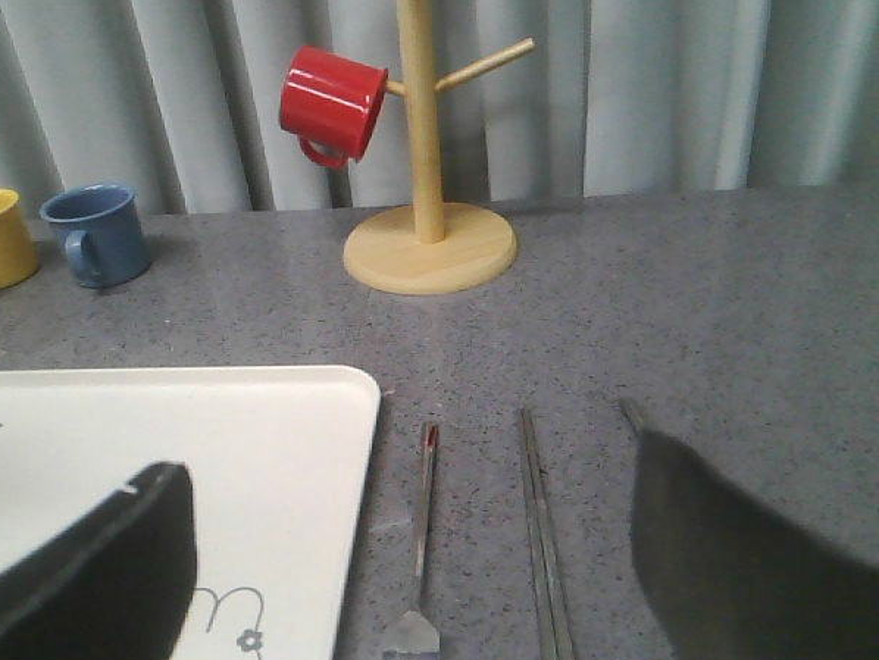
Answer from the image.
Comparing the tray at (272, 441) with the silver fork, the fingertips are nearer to the silver fork.
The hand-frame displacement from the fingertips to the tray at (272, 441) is 0.083 m to the left, 0.154 m down and 0.279 m forward.
